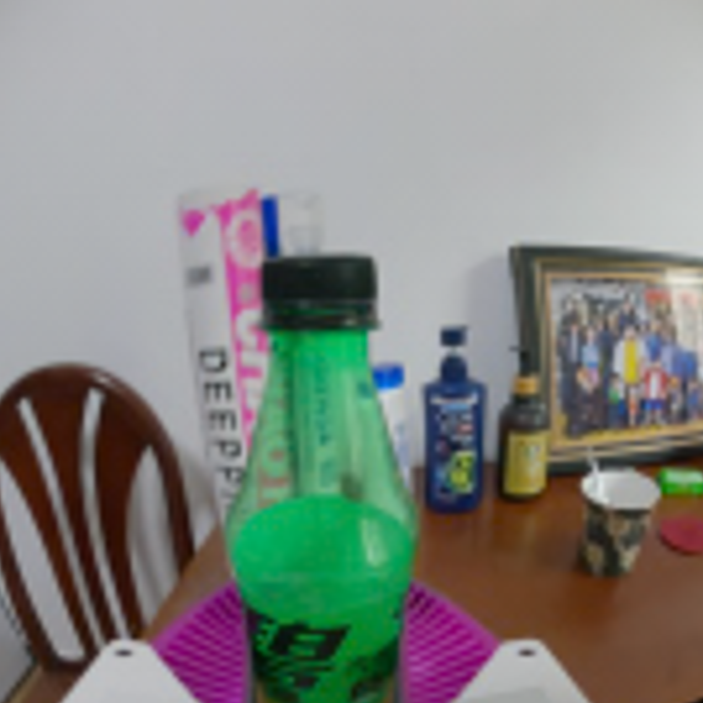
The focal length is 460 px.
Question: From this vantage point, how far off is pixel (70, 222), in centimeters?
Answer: 72.2 centimeters.

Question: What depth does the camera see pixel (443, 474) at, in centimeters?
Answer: 57.2 centimeters.

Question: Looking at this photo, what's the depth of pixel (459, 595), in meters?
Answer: 0.406 meters.

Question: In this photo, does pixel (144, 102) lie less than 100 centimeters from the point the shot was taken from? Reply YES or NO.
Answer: YES.

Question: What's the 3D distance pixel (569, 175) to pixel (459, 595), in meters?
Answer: 0.666 meters.

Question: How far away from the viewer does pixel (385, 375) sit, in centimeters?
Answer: 52.8 centimeters.

